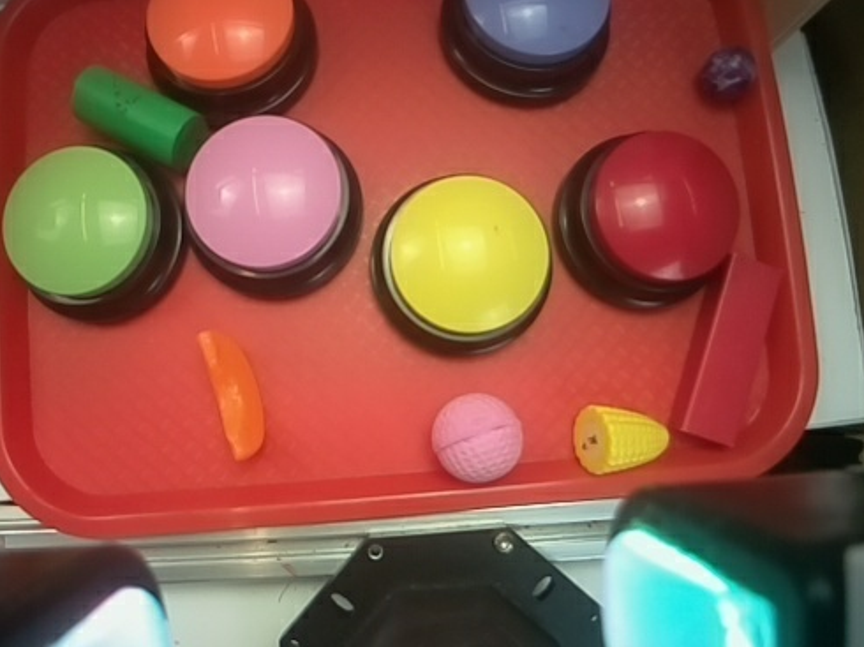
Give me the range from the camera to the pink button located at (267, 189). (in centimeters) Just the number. 26.0
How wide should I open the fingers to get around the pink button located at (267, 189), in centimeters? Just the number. 7.2
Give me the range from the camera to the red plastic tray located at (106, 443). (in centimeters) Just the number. 28.9
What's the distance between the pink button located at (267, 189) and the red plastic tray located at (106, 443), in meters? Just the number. 0.150
